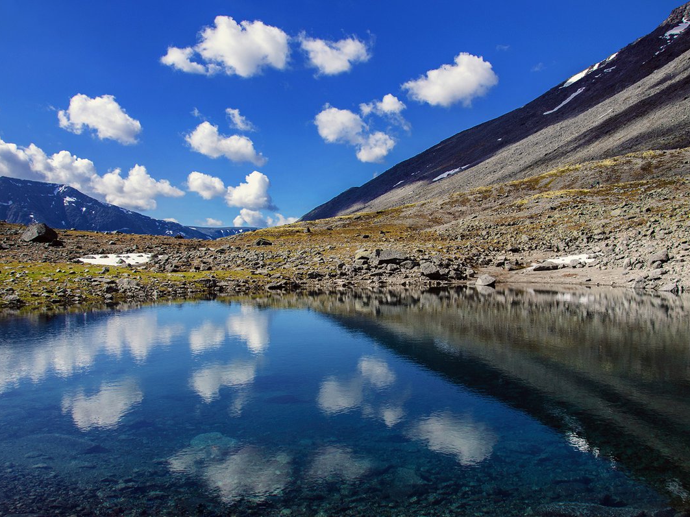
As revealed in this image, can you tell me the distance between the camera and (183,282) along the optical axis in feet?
166

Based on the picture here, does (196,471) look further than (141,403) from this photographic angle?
No

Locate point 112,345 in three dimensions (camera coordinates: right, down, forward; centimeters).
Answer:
(-1370, 515, 2466)

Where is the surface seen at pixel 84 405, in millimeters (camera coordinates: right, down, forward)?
(-9745, 5518, 15644)

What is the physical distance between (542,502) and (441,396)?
270 inches

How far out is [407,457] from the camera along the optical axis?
11231 mm

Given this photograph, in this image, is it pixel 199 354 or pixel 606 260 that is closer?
pixel 199 354

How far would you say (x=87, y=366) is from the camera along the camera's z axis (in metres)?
20.6

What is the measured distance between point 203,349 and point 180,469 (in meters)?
13.7

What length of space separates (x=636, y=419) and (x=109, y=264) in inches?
2498

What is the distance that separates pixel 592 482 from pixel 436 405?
585cm

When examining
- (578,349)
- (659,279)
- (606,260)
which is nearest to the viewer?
(578,349)

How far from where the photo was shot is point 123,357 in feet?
73.8

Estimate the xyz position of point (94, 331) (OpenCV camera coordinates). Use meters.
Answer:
(-16.85, 4.96, 28.16)

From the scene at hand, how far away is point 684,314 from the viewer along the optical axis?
2905 cm

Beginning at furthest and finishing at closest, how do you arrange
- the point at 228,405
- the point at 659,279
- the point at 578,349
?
the point at 659,279, the point at 578,349, the point at 228,405

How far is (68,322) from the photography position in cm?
3105

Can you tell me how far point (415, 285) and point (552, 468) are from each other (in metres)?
43.4

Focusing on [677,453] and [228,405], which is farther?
[228,405]

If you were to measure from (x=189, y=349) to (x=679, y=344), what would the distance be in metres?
26.8

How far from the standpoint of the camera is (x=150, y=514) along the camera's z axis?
354 inches

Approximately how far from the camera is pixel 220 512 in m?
8.97

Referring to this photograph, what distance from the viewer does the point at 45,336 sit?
26.5 metres
